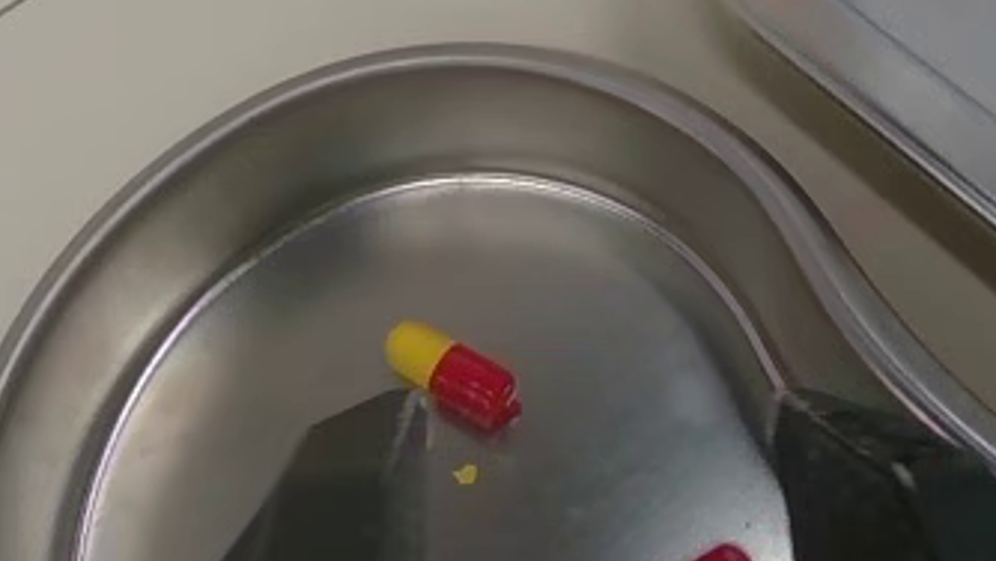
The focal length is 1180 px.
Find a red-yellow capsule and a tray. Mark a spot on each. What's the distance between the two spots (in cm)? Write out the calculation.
Red-yellow capsule: at (469, 383), depth: about 14.9 cm
Tray: at (541, 204), depth: about 16.4 cm
Offset across the image: about 2.6 cm
Depth offset = 16.4 - 14.9 = 1.5 cm
Distance = sqrt(offset across the image^2 + depth offset^2) = sqrt(2.6^2 + 1.5^2) = 3.0 cm
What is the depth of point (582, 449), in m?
0.150
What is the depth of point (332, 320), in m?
0.161
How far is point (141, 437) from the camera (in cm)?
15.6
